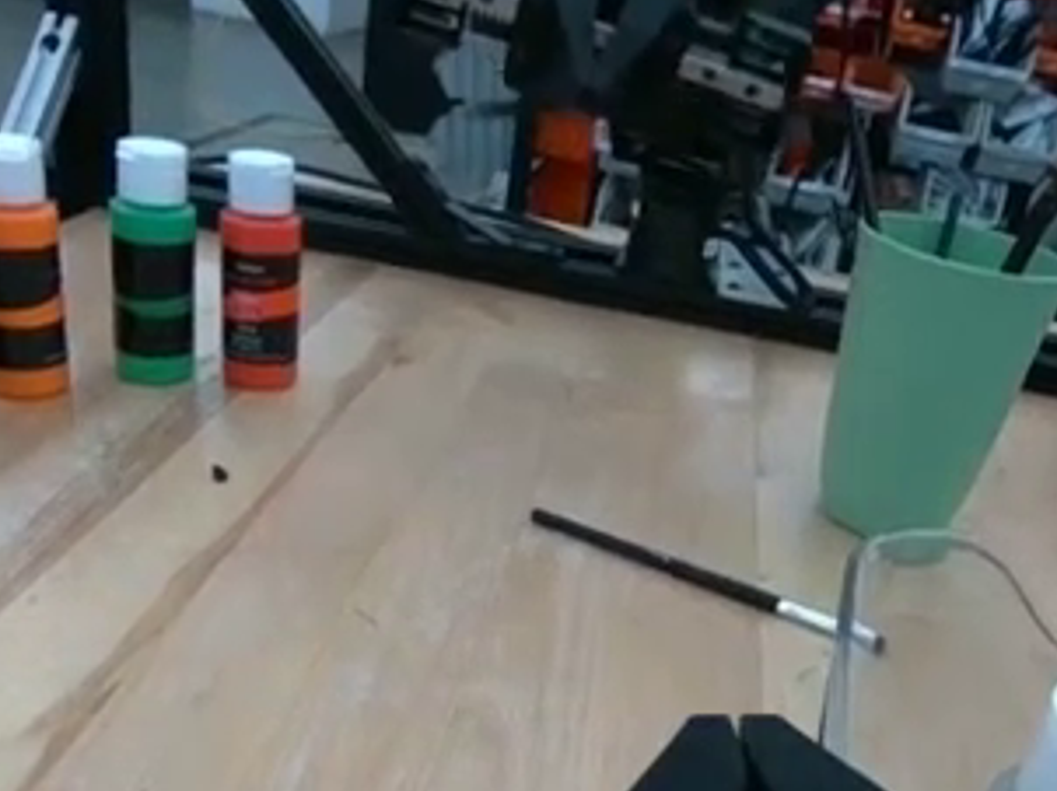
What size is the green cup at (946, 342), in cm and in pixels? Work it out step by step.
Physical span ≈ 12.8 cm
Opposite edges: (903, 526), (973, 229)
Apparent span = √((973 − 903)² + (526 − 229)²) = 305 px
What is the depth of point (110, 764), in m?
0.299
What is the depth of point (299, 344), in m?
0.520
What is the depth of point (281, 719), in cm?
32.8
